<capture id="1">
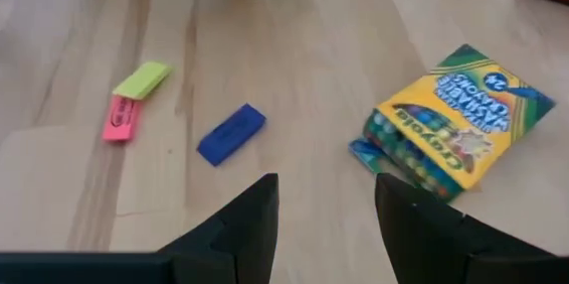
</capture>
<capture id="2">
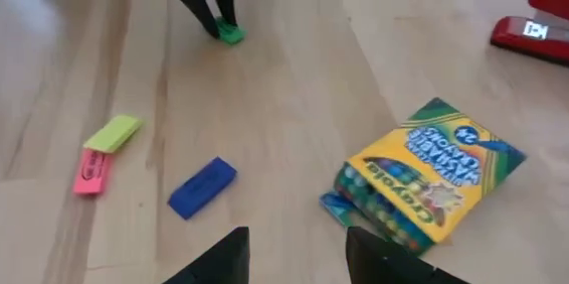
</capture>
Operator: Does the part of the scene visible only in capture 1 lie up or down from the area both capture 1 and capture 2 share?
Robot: down
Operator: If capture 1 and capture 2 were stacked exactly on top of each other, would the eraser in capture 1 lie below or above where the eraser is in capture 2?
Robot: above
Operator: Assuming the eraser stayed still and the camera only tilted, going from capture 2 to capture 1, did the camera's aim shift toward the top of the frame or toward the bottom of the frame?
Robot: toward the bottom of the frame
